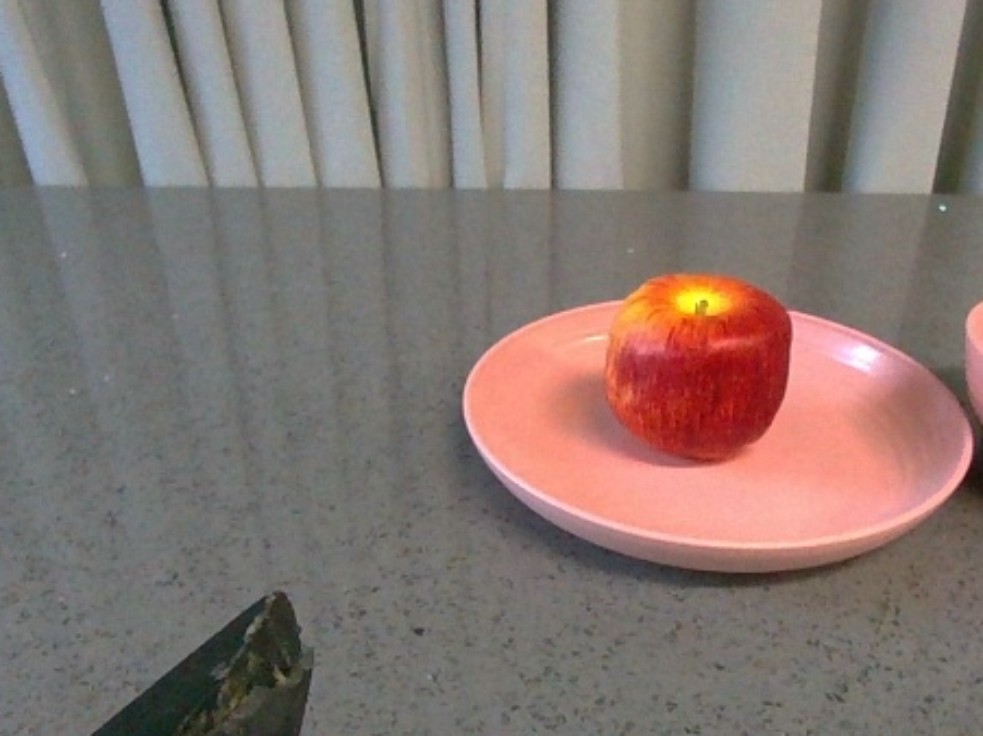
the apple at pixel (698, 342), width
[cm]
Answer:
roughly 6.8 centimetres
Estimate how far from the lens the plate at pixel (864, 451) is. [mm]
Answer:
352 millimetres from the camera.
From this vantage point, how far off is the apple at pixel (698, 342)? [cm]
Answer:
Approximately 30.8 centimetres.
